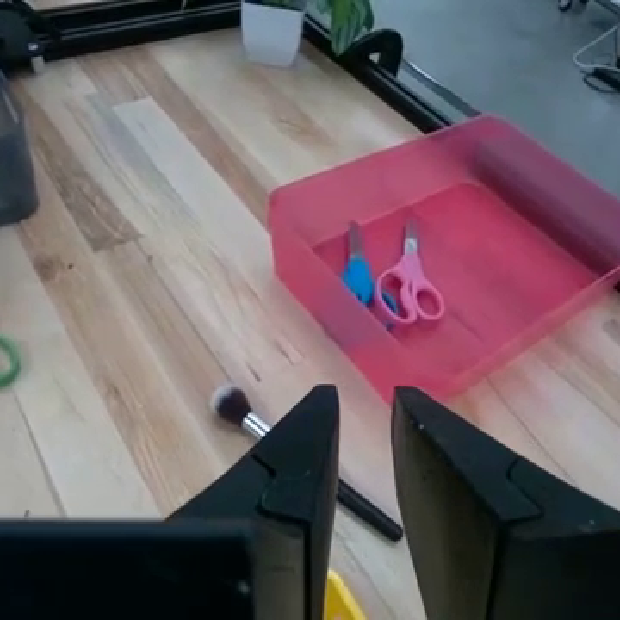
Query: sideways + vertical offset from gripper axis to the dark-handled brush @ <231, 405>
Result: Left: 6.2cm and down: 12.1cm
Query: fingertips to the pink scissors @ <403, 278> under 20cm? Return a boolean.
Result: False
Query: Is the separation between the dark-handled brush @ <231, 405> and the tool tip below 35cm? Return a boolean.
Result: True
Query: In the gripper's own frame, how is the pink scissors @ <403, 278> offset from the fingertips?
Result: Right: 5.9cm, down: 7.3cm and forward: 32.6cm
